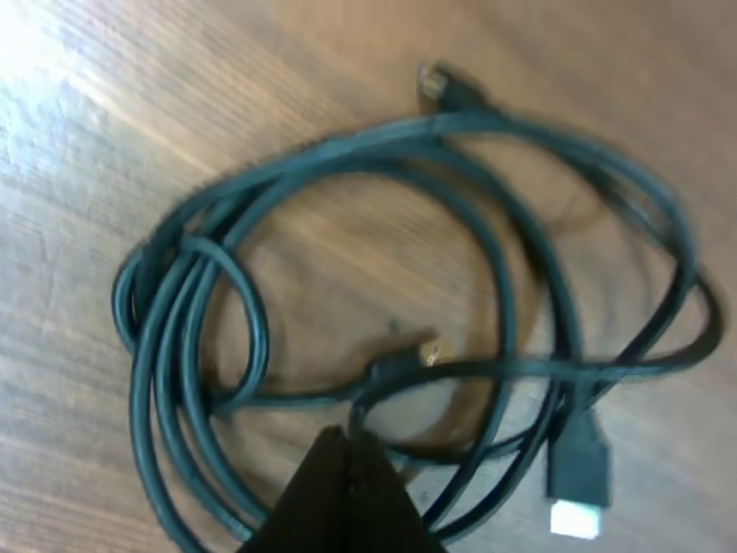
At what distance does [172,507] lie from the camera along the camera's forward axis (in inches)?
5.74

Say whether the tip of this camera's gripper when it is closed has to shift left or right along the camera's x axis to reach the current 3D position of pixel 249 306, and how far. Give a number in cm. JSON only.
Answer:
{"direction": "left", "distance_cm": 3.2}

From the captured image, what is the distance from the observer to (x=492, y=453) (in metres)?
0.19

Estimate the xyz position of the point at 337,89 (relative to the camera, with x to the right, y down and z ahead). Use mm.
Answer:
(-10, -60, 161)

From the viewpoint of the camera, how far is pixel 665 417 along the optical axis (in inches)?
8.58

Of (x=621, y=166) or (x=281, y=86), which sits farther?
(x=621, y=166)

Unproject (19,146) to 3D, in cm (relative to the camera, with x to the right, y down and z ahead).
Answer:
(-9.8, -3.6, 13.5)

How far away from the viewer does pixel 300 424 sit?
16.8cm

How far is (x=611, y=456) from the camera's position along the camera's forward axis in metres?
0.21

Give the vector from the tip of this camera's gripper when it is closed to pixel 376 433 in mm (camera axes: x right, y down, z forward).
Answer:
(7, 22, 81)

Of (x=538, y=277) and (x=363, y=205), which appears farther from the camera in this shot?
(x=538, y=277)

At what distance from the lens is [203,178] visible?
151 mm

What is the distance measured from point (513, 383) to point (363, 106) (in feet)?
0.38

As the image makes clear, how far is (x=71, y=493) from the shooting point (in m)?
0.15

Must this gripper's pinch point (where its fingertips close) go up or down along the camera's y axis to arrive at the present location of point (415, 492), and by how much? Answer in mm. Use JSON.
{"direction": "down", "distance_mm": 46}

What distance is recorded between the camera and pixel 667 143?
0.20 meters

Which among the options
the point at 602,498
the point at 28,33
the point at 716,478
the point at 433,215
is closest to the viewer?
the point at 28,33

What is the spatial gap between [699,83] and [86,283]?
24.1cm

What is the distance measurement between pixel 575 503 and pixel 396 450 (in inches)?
3.13

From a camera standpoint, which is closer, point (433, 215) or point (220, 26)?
point (220, 26)

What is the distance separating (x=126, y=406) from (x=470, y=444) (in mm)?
122

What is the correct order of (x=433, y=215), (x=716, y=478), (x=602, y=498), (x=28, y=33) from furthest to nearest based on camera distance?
(x=716, y=478), (x=602, y=498), (x=433, y=215), (x=28, y=33)

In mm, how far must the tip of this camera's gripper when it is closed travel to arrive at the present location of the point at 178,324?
74

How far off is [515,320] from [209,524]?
0.13 m

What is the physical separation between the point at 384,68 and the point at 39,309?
0.13m

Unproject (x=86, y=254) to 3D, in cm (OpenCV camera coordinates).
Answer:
(-8.3, -0.7, 14.3)

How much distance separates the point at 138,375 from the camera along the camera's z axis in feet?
0.45
